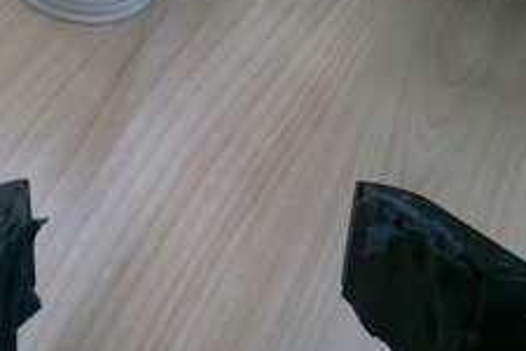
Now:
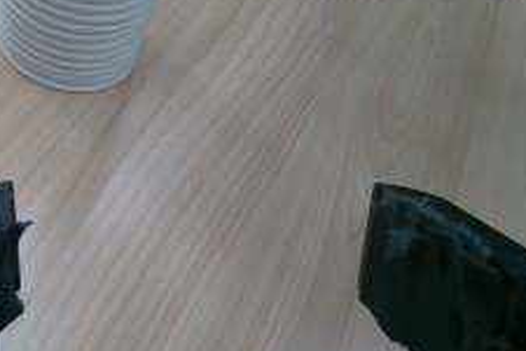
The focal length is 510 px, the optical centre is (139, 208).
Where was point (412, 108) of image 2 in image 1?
[478, 46]
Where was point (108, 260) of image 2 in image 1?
[122, 224]
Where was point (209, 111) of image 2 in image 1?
[241, 48]
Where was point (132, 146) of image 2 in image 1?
[150, 89]
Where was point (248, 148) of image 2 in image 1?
[286, 92]
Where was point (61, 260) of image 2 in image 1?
[68, 224]
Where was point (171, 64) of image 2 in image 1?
out of view
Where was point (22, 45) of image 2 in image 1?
out of view
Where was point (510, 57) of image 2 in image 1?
out of view
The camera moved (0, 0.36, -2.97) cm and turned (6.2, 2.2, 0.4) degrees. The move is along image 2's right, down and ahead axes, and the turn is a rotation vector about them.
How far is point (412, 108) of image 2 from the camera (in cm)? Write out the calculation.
Match in image 1: (478, 46)
Lens distortion: small
Corrected for the turn = (478, 46) rotated by (-6.2, -2.2, -0.4) degrees = (441, 106)
Parallax in x = 441 - 412 = 29 px
Pixels from centre = 441 - 139 = 302 px
Depth = (focal length * move right - pixels from centre * move ahead) / parallax = (510 * 0 - 302 * (-2.97)) / 29 = (0 - (-896.94)) / 29 = 896.94 / 29 = 30.9 cm
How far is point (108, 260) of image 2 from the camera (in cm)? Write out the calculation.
Match in image 1: (122, 224)
Lens distortion: small
Corrected for the turn = (122, 224) rotated by (-6.2, -2.2, -0.4) degrees = (102, 280)
Parallax in y = 280 - 260 = 20 px
Pixels from centre = 280 - 208 = 72 px
Depth = (focal length * move down - pixels from centre * move ahead) / parallax = (510 * 0.36 - 72 * (-2.97)) / 20 = (183.6 - (-213.84)) / 20 = 397.44 / 20 = 19.9 cm
